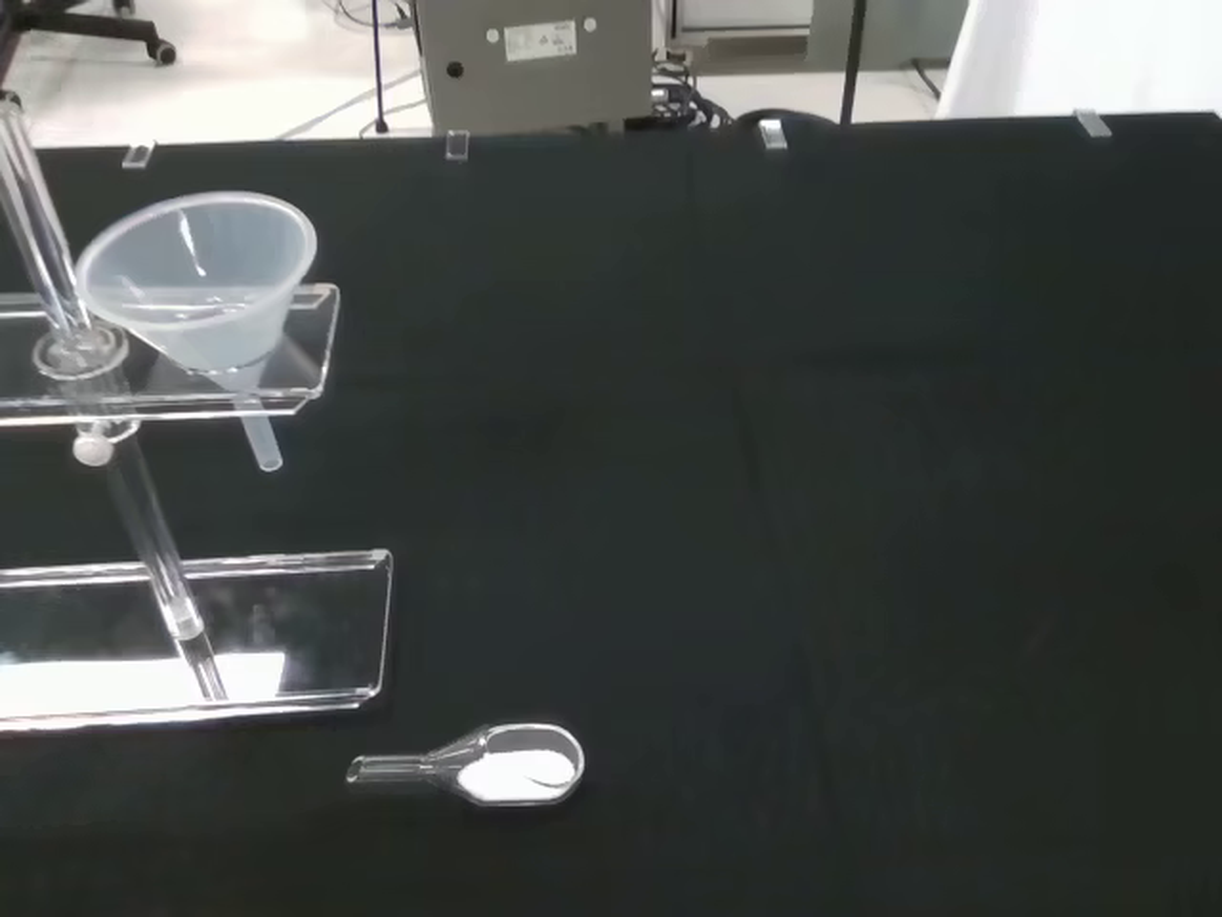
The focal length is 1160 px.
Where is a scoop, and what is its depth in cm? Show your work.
Location: (524, 763)
Endpoints: (352, 765), (583, 765)
Apparent size = 583 − 352 = 231 px
Real size ≈ 10.7 cm
Depth = focal length × real size ÷ apparent size = 1160 × 10.7 ÷ 231 = 53.7 cm
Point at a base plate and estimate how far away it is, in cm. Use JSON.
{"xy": [294, 621], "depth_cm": 60.3}
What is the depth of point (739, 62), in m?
2.530
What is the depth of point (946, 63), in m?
2.492
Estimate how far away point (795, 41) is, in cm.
252.6
